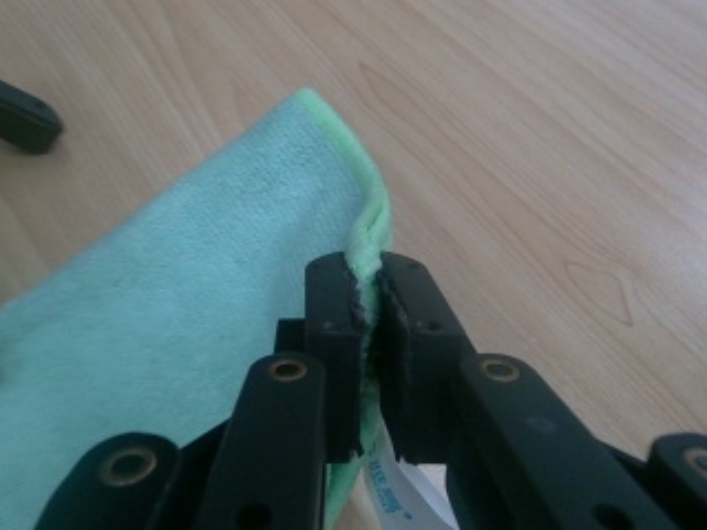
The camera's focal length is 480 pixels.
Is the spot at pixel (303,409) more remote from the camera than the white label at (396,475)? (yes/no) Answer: No.
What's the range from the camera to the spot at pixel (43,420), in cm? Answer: Somewhere near 14.7 centimetres.
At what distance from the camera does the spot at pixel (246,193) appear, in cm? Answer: It's roughly 18.1 centimetres from the lens.
